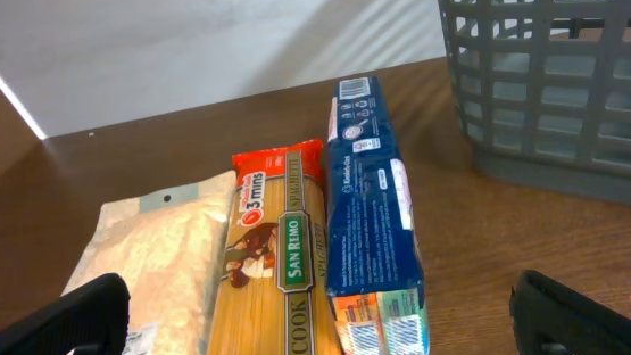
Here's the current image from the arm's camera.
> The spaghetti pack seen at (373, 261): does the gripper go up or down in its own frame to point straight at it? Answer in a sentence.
You'd move down.
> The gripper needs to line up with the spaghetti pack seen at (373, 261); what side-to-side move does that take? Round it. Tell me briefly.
Maybe 2 centimeters to the right.
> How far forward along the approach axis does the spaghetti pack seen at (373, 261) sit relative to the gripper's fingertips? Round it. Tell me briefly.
Estimated 8 centimeters.
